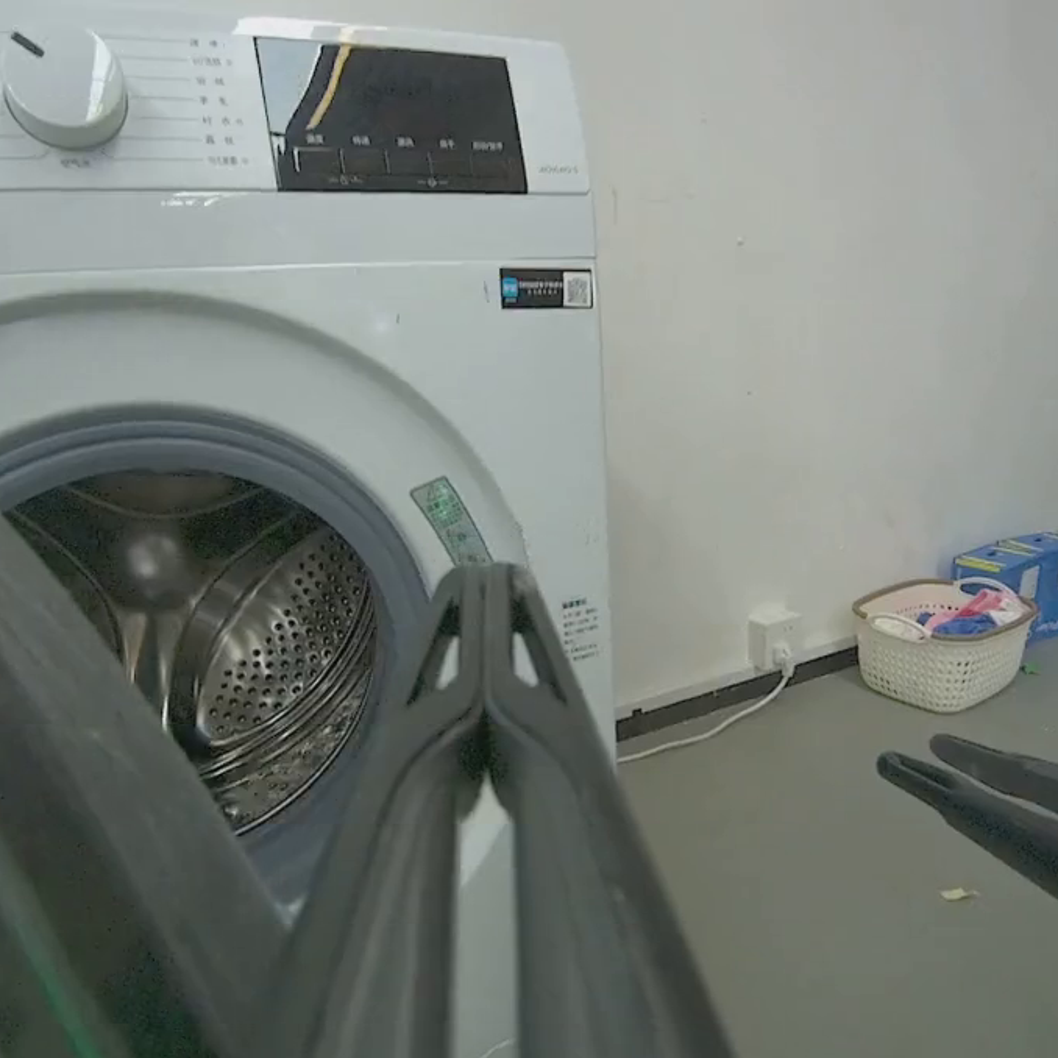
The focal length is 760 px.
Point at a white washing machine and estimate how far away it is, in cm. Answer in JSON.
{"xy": [180, 244], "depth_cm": 39.4}
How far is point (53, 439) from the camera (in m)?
0.396
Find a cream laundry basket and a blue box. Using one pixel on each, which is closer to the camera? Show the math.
Cream laundry basket: at (937, 673), depth ≈ 130.6 cm
Blue box: at (1041, 564), depth ≈ 148.2 cm
Depths: 130.6 < 148.2
Closer: cream laundry basket
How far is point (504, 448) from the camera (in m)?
0.489
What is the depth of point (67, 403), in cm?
39.5
